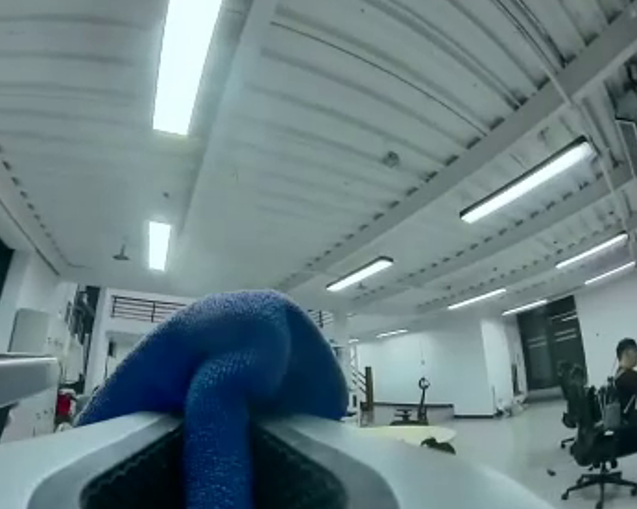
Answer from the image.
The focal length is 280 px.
> What's the camera's distance to the blue cloth located at [224, 349] (m)?
Maybe 0.08 metres.
> which is nearer, the point at [128, 189] or the point at [237, 340]
The point at [237, 340], by the look of it.
> What is the true 3D distance from the point at [84, 201] to the blue cloth located at [224, 349] (m)?
I'd say 2.92 metres.
> How far from the camera would you say the point at [167, 360] is (m)?
0.08 metres, roughly.
> please estimate depth for the point at [84, 201]
Use m.
1.98 metres or so.
> How far from the point at [128, 189] is the point at [167, 360] (m)?
Around 2.54 metres.
